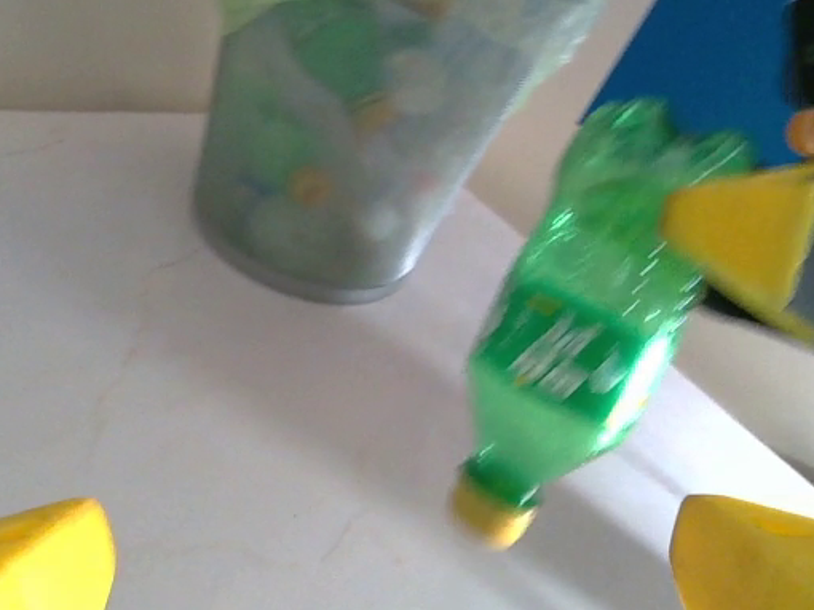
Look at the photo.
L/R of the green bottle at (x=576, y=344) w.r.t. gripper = right
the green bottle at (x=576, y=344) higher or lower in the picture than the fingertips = higher
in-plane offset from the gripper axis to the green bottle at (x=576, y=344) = 0.06 m to the right / 0.03 m down
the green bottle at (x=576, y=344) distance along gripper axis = 0.10 m
